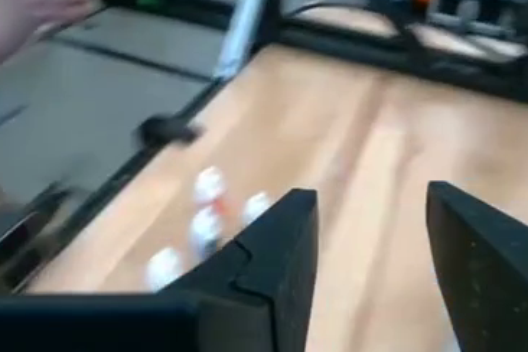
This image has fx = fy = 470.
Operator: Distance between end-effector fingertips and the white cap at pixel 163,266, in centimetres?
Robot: approx. 23.8cm
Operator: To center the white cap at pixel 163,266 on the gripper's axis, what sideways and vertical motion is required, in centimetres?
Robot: left: 11.8cm; down: 14.0cm
